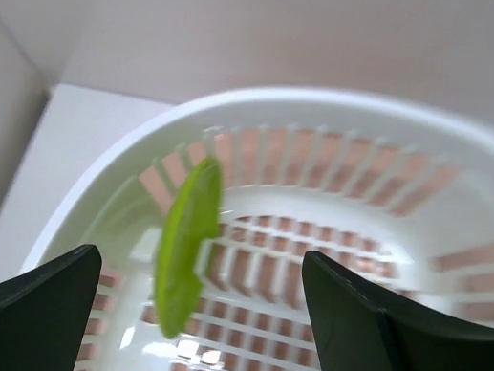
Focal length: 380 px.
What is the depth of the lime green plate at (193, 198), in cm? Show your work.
Actual size: about 13.3 cm
Edge pixels: (161, 330), (211, 158)
Size in the image = sqrt((211 - 161)^2 + (330 - 158)^2) = 179 px
Depth = focal length * actual size / size in the image = 380 * 13.3 / 179 = 28.2 cm
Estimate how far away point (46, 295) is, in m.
0.106
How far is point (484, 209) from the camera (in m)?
0.268
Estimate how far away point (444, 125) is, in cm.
24.4
